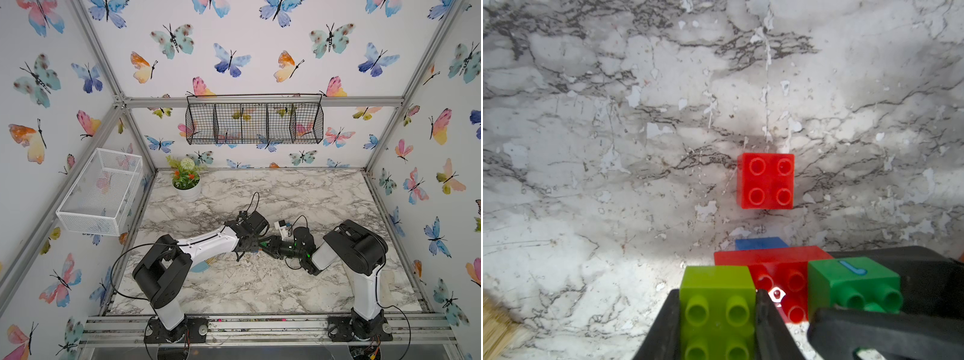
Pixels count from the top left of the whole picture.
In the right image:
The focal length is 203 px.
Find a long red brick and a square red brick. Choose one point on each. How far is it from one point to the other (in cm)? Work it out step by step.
Long red brick: at (772, 260), depth ≈ 10.5 cm
Square red brick: at (766, 181), depth ≈ 11.6 cm
Gap across the image ≈ 3.9 cm
Depth gap = 11.6 - 10.5 = 1.1 cm
Total distance = √(gap across the image² + depth gap²) = √(3.9² + 1.1²) = 4.1 cm
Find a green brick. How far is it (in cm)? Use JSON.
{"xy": [853, 287], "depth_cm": 8.1}
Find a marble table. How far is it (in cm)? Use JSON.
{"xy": [579, 156], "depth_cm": 13.0}
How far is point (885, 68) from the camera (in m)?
0.14
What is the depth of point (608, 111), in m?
0.13
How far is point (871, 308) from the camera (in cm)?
7.8
